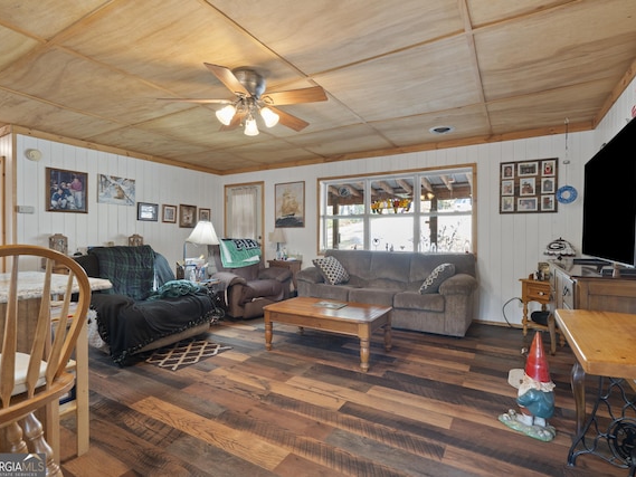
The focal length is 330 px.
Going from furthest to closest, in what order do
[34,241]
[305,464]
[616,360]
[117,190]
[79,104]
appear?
[117,190] > [34,241] > [79,104] > [305,464] > [616,360]

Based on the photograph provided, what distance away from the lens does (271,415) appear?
2.09m

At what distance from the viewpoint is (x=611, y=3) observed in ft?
5.71

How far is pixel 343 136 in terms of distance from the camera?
4.26 metres

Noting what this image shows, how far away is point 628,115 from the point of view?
2.50 meters

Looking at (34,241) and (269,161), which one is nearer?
(34,241)

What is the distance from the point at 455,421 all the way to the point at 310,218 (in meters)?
3.99

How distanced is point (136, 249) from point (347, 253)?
108 inches

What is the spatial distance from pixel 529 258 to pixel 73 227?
573 cm

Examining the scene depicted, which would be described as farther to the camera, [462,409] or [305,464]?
[462,409]

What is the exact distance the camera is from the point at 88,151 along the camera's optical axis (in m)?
4.54

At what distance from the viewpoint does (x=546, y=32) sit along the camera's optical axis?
2.00 meters

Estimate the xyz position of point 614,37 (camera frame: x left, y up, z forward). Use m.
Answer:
(-1.89, 1.28, 2.03)

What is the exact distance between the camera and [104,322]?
9.76 feet

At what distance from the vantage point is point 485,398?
7.30 feet

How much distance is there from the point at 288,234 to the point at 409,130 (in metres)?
2.75

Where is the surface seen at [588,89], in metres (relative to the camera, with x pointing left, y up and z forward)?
(-2.36, 1.29, 2.77)

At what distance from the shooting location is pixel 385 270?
4568 millimetres

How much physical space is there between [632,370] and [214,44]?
2660 mm

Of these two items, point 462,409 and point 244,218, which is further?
point 244,218

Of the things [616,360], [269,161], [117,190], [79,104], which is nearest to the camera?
[616,360]

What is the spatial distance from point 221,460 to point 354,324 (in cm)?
144

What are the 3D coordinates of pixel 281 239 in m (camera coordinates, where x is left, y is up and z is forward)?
(0.61, -0.02, 5.61)
